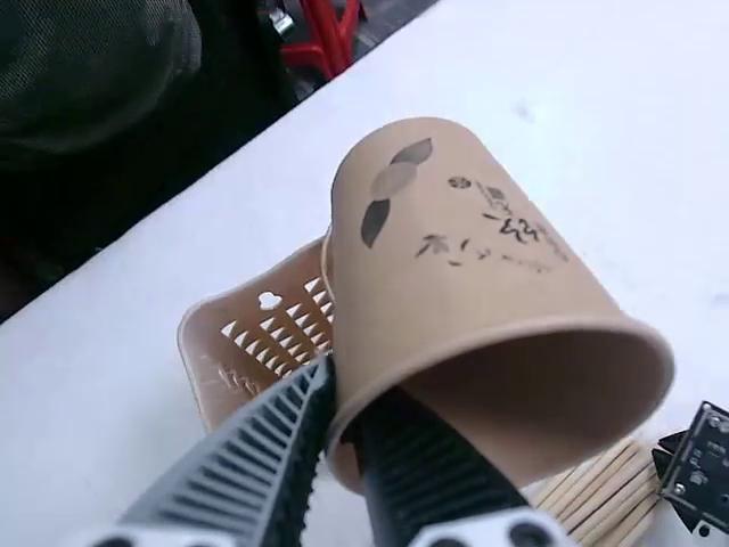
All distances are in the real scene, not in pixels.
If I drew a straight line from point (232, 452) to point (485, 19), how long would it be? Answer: That's roughly 50.0cm.
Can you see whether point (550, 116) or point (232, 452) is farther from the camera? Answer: Point (550, 116).
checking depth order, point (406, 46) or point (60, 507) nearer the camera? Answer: The nearer one is point (60, 507).
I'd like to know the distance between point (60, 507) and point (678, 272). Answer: About 46.3cm apart.
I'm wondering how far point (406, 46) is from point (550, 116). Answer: roughly 15.7cm
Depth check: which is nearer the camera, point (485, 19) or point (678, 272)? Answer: Point (678, 272), I think.
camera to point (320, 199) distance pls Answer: Maybe 43.6cm.
